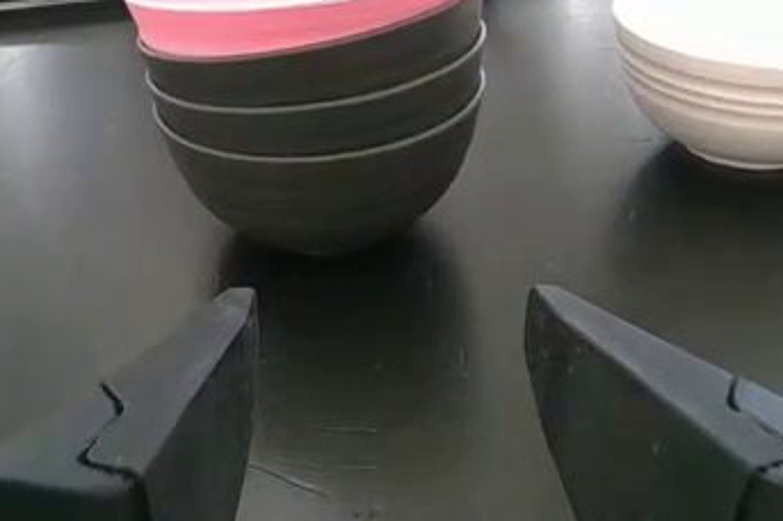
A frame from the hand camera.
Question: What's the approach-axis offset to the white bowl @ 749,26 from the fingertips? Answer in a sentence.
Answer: The remaining forward travel before the fingers are even with the white bowl @ 749,26 is 13.1 inches.

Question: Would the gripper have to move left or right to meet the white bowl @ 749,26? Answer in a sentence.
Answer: To grasp the white bowl @ 749,26, the jaws have to slide right.

